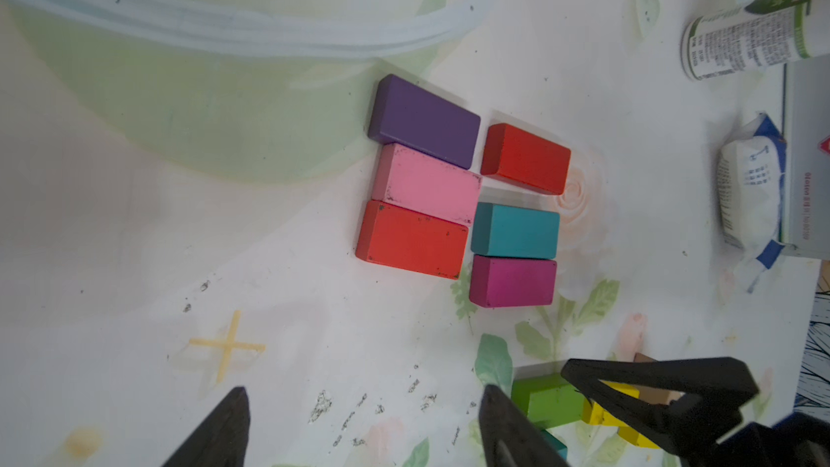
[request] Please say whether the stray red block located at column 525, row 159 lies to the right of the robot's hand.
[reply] yes
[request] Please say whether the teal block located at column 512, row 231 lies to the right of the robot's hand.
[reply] yes
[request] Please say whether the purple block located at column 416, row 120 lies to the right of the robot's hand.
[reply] yes
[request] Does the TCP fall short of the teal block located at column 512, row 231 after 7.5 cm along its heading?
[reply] yes
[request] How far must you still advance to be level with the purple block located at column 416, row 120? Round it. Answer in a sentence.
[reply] Ignoring sideways offset, the purple block located at column 416, row 120 is ahead of the fingertips along the gripper's pointing direction by 11 cm.
